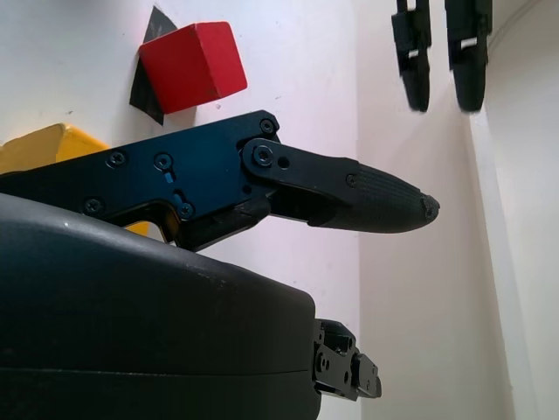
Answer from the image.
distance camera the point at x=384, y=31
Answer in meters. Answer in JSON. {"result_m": 0.735}
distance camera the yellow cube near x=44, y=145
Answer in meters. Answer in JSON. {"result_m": 0.136}
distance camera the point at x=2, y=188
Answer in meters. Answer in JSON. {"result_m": 0.065}
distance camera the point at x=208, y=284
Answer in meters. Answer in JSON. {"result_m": 0.067}
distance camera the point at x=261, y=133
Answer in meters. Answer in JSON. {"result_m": 0.092}
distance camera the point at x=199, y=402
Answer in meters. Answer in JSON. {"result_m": 0.063}
